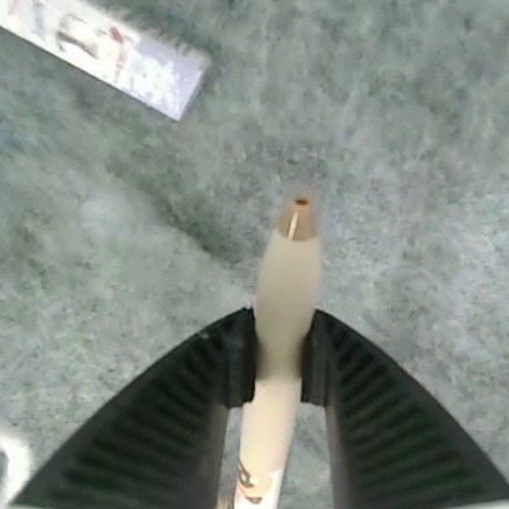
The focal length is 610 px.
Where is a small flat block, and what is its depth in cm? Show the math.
Location: (83, 33)
Edges: (65, 60), (96, 1)
Span in the image = sqrt((96 - 65)^2 + (60 - 1)^2) = 67 px
Real span ≈ 1.7 cm
Distance from the camera = focal length * real span / span in the image = 610 * 1.7 / 67 = 15.5 cm
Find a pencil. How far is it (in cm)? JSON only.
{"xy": [286, 265], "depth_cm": 11.7}
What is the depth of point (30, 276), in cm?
20.9
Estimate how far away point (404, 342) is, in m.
0.218
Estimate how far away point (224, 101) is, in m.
0.178
